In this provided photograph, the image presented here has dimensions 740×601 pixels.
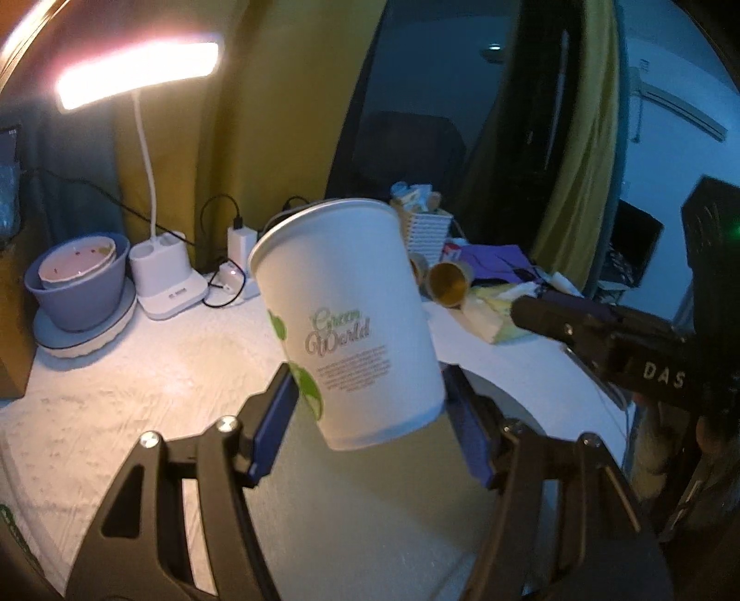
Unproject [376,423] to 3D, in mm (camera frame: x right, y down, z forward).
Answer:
(3, 42, 91)

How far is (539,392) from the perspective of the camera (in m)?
0.306

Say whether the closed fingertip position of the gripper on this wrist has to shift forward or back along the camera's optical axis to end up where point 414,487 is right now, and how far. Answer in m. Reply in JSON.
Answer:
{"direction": "forward", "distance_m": 0.060}

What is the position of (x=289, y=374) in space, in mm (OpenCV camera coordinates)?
(-31, 30, 108)

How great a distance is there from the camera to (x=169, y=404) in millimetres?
202

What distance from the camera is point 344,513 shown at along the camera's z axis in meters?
0.163

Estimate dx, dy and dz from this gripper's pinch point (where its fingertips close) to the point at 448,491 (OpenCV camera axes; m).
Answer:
(0.066, 0.123, 0.057)

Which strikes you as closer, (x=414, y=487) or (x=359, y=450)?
(x=414, y=487)

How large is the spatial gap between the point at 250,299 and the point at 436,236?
0.356 m

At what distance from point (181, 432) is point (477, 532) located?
25.7 cm

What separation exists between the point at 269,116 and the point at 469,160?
85.4 centimetres

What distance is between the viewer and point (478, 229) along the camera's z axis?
114.8 centimetres

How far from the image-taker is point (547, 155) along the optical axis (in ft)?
2.747

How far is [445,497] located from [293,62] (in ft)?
1.709

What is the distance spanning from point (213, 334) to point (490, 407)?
0.308m

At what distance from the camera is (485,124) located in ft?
2.898

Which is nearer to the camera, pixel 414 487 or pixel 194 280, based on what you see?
pixel 414 487

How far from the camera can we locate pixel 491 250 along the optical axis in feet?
2.015

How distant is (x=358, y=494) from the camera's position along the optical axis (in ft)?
0.586

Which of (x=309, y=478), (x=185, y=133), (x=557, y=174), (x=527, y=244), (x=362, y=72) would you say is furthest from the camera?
(x=527, y=244)

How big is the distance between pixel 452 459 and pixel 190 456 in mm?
221

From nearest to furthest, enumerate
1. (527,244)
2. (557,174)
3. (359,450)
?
(359,450)
(557,174)
(527,244)

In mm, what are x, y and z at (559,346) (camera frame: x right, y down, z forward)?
(327, 78, 401)

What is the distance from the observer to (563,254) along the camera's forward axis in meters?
0.935

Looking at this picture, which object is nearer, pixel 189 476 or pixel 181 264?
pixel 189 476

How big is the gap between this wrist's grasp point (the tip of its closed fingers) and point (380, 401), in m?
0.039

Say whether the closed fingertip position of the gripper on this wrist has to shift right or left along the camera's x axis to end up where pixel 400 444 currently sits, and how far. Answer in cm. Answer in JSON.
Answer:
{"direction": "right", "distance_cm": 2.9}
